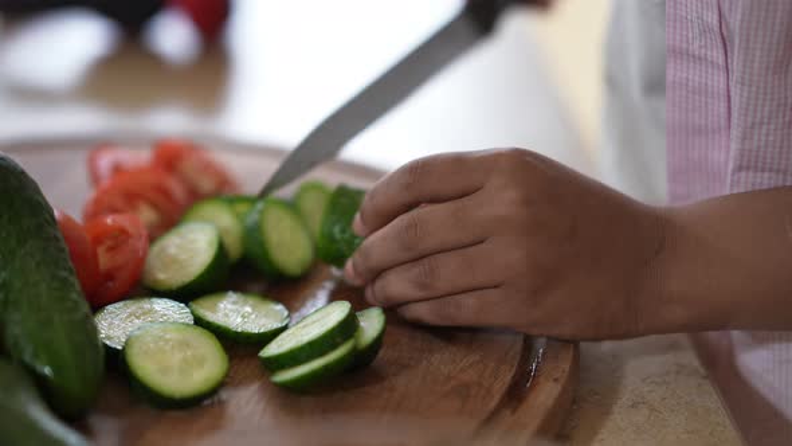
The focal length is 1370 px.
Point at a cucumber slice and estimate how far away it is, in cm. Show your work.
Position in the image: (175, 363)
Endpoints: (124, 353), (227, 372)
Span in pixels = √((227 - 124)² + (372 - 353)²) = 105 px
Real span ≈ 3.8 cm
Depth = focal length × real span / span in pixels = 1370 × 3.8 / 105 = 49.6 cm
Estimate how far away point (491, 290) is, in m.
0.516
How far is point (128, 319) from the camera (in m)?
0.527
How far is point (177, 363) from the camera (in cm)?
49.4
